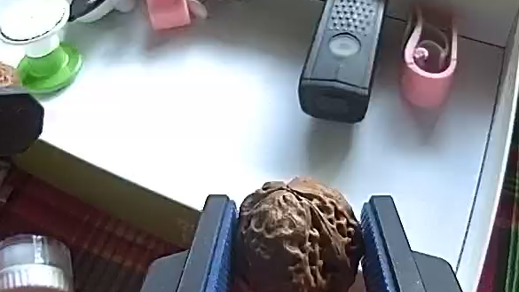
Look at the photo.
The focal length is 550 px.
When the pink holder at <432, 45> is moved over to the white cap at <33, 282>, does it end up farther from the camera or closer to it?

Closer.

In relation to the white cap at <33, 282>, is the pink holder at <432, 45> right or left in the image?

Right.

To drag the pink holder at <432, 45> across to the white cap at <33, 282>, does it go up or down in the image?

Down.

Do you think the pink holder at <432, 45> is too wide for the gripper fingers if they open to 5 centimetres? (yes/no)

No.

